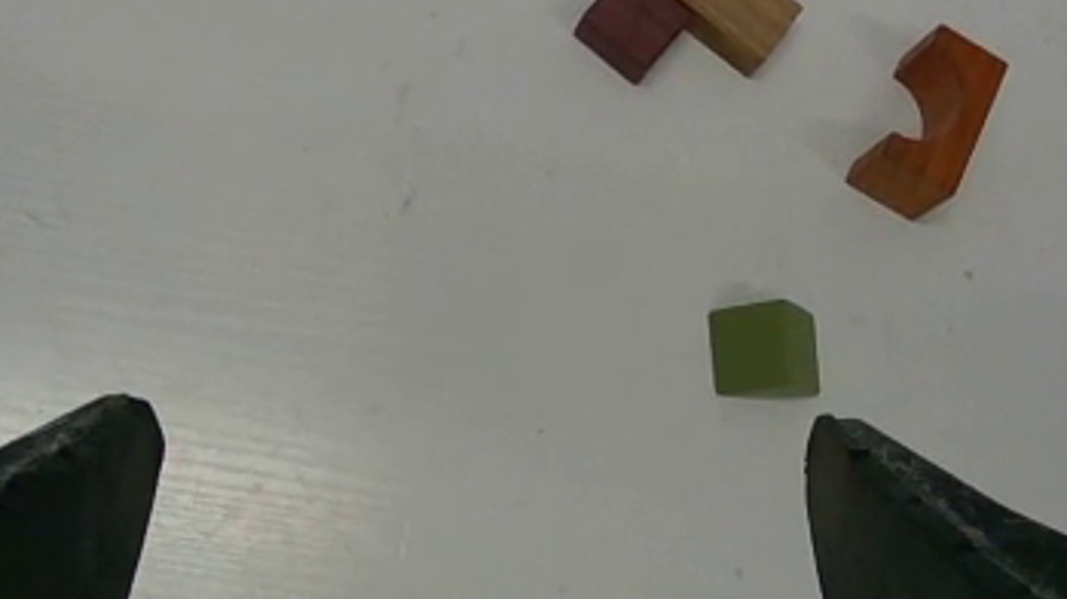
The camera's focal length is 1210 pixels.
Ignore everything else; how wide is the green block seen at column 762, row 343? 0.034 meters
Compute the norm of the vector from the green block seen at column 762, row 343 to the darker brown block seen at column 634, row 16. 0.121 meters
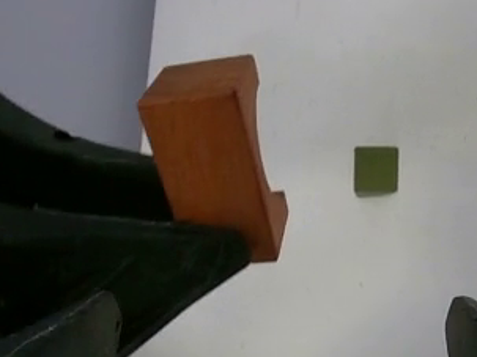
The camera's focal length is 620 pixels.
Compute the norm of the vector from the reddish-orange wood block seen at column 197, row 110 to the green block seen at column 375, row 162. 0.237 meters
